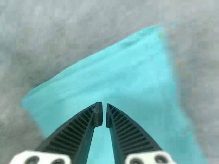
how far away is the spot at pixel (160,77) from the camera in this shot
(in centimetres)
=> 17.4
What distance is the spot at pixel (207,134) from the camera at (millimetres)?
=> 198
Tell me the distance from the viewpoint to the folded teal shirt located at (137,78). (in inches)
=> 6.8
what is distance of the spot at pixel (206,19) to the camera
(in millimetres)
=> 161
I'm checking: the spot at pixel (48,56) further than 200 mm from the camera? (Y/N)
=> N
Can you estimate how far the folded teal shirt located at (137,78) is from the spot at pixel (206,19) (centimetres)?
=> 9.4
